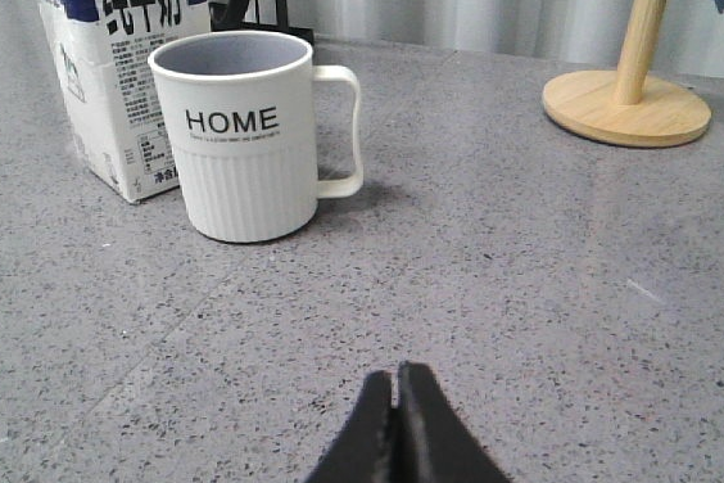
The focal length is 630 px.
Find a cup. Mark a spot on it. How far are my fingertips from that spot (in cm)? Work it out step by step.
Where the fingertips would meet: pixel (403, 415), depth: about 11.7 cm
Cup: pixel (253, 131), depth: about 31.4 cm
Ahead = object depth - fingertip depth = 31.4 - 11.7 = 19.7 cm
Right of the fingertips: about -7.0 cm
Down from the fingertips: about -8.7 cm
Straight-line distance = sqrt(ahead^2 + right^2 + down^2) = sqrt(19.7^2 + (-7.0)^2 + (-8.7)^2) = 22.6 cm
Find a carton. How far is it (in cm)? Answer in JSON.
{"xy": [108, 71], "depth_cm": 33.9}
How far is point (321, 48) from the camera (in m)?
0.65
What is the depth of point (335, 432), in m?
0.25
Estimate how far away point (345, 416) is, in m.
0.25
